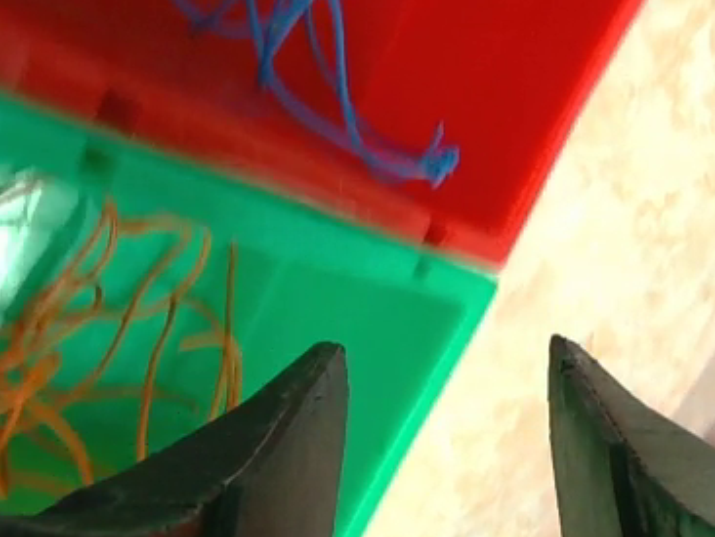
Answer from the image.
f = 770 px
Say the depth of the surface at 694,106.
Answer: Its depth is about 40.1 cm.
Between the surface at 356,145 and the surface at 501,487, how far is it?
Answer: Approximately 27.7 cm.
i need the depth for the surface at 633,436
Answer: The depth is 9.1 cm.
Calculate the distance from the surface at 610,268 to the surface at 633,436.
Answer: Somewhere around 34.8 cm.
